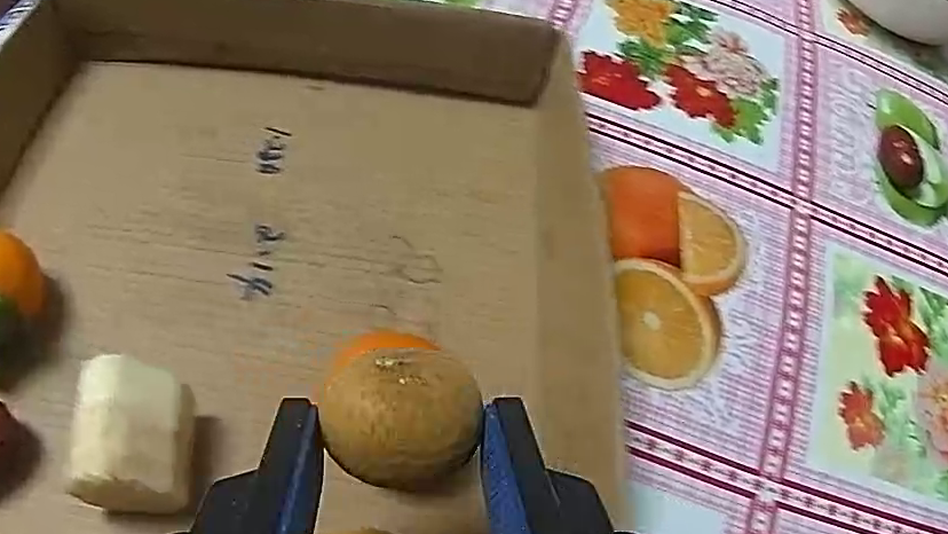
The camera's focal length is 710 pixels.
Prompt: Is the brown fruit at pixel column 399, row 414 narrow enough to fit in the gripper, which opens to 10 mm? (Y/N)
Response: N

Prompt: If the gripper picked up the cardboard tray at pixel column 239, row 181, would it bring it closer to the camera or farther from the camera to place it at the brown fruit at pixel column 399, row 414?
Response: closer

Prompt: As the frame is displayed, does the brown fruit at pixel column 399, row 414 sit down or up from the cardboard tray at pixel column 239, row 181?
Response: down

Prompt: Is the cardboard tray at pixel column 239, row 181 sitting left or right of the brown fruit at pixel column 399, row 414 in the photo?
Response: left

